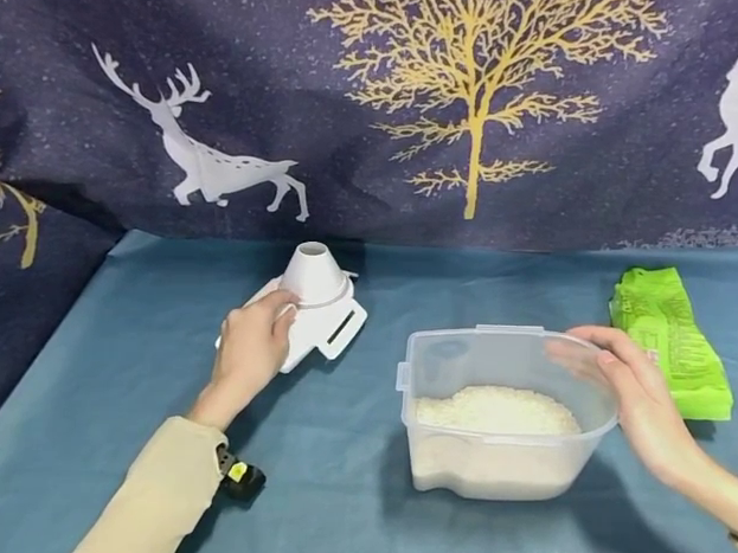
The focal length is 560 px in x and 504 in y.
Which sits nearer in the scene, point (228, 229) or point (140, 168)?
point (140, 168)

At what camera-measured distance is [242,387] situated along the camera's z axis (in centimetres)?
50.7

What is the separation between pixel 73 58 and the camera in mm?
550

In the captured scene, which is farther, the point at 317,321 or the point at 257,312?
the point at 317,321

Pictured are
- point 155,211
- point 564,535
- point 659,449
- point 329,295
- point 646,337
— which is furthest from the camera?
point 155,211

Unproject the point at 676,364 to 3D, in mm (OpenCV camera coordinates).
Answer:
(308, 99, 534)

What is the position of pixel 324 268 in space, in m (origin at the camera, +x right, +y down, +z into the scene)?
(-0.050, -0.010, 0.633)

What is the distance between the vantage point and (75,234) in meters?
0.635

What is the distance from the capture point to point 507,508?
1.605 feet

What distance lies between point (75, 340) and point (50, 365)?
1.52 inches

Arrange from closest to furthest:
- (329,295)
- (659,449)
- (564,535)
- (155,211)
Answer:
1. (659,449)
2. (564,535)
3. (329,295)
4. (155,211)

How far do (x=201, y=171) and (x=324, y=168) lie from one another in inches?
5.18

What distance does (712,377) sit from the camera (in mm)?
512

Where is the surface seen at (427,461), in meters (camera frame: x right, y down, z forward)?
(0.050, 0.173, 0.470)

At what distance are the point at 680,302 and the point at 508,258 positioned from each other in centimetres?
21.3

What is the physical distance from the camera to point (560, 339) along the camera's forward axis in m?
0.444

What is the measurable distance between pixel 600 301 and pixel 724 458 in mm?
224

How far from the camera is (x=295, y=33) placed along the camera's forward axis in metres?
0.461

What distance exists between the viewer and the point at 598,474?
0.503 metres

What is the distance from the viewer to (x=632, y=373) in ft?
1.278

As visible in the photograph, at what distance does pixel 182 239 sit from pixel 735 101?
0.683m

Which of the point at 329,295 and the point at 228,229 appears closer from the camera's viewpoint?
the point at 329,295

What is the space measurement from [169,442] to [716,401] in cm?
47.4
